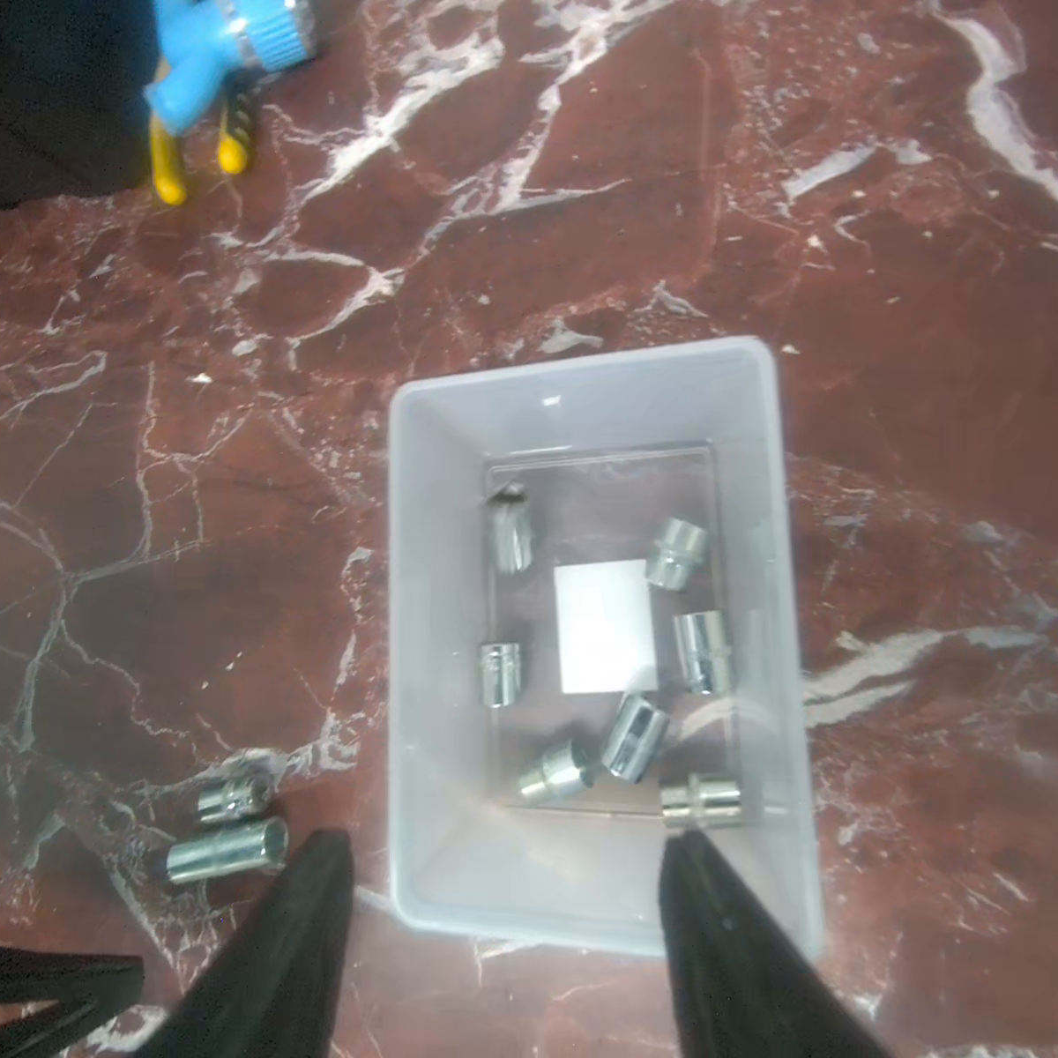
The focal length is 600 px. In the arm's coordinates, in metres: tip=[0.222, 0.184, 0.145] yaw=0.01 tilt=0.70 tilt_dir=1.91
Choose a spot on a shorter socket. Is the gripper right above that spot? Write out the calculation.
Shorter socket: at (559, 777)
Going straight down, the gripper lands at: (596, 737)
Error right in the picture ≈ -0.013 m
Error up in the picture ≈ -0.014 m
Picture right, in the arm's axes = (cos(yaw), sin(yaw)) = (cos(0.01), sin(0.01)) = (1.000, 0.010)
Picture up, in the arm's axes = (-sin(yaw), cos(yaw)) = (-0.010, 1.000)
Move = error right × picture right + error up × picture up = -0.013 × (1.000, 0.010) + (-0.014) × (-0.010, 1.000) = (-0.013, -0.014) m
Target = tip + move = (0.222, 0.184) + (-0.013, -0.014) = (0.209, 0.170) m
Length of the move = √((-0.013)² + (-0.014)²) = 0.019 m
Lined up (within 0.02 m)? 0.019 < 0.02, so yes
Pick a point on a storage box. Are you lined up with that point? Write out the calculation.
Storage box: at (630, 438)
Going straight down, the gripper lands at: (596, 737)
Error right in the picture ≈ 0.017 m
Error up in the picture ≈ 0.102 m
Picture right, in the arm's axes = (cos(yaw), sin(yaw)) = (cos(0.01), sin(0.01)) = (1.000, 0.010)
Picture up, in the arm's axes = (-sin(yaw), cos(yaw)) = (-0.010, 1.000)
Move = error right × picture right + error up × picture up = 0.017 × (1.000, 0.010) + 0.102 × (-0.010, 1.000) = (0.016, 0.102) m
Target = tip + move = (0.222, 0.184) + (0.016, 0.102) = (0.238, 0.286) m
Length of the move = √(0.016² + 0.102²) = 0.103 m
Lined up (within 0.02 m)? 0.103 ≥ 0.02, so no
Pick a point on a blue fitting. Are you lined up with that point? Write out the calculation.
Blue fitting: at (219, 38)
Going straight down, the gripper lands at: (596, 737)
Error right in the picture ≈ -0.160 m
Error up in the picture ≈ 0.284 m
Picture right, in the arm's axes = (cos(yaw), sin(yaw)) = (cos(0.01), sin(0.01)) = (1.000, 0.010)
Picture up, in the arm's axes = (-sin(yaw), cos(yaw)) = (-0.010, 1.000)
Move = error right × picture right + error up × picture up = -0.160 × (1.000, 0.010) + 0.284 × (-0.010, 1.000) = (-0.163, 0.282) m
Target = tip + move = (0.222, 0.184) + (-0.163, 0.282) = (0.059, 0.466) m
Length of the move = √((-0.163)² + 0.282²) = 0.326 m
Lined up (within 0.02 m)? 0.326 ≥ 0.02, so no
